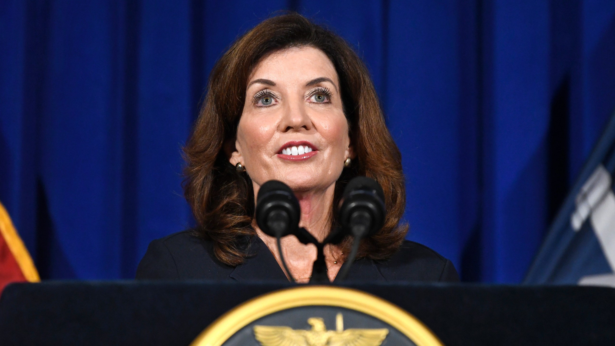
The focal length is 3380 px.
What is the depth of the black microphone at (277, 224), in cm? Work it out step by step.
Edges: (269, 180), (294, 281)
Real size parallel to the image plane ≈ 10.6 cm
Size in pixels = sqrt((294 - 269)^2 + (281 - 180)^2) = 104 px
Depth = focal length * real size / size in pixels = 3380 * 10.6 / 104 = 344.5 cm
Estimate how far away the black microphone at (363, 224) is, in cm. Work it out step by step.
Edges: (351, 180), (344, 279)
Real size parallel to the image plane ≈ 10.2 cm
Size in pixels = sqrt((351 - 344)^2 + (279 - 180)^2) = 99 px
Depth = focal length * real size / size in pixels = 3380 * 10.2 / 99 = 348.2 cm
